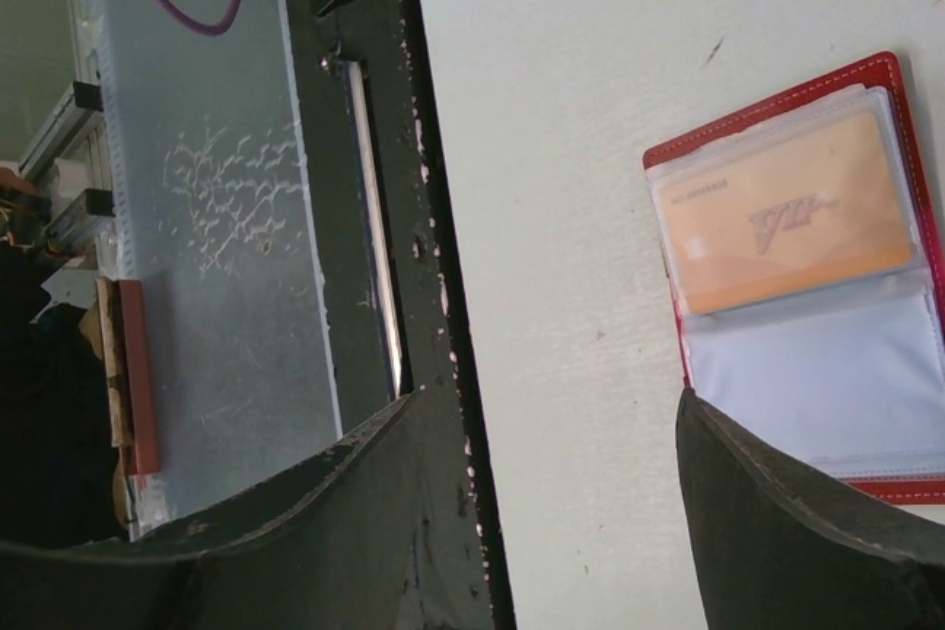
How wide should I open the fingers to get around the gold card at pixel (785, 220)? approx. 2.2 in
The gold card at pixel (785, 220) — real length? approx. 3.4 in
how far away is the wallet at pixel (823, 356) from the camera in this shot approx. 9.3 in
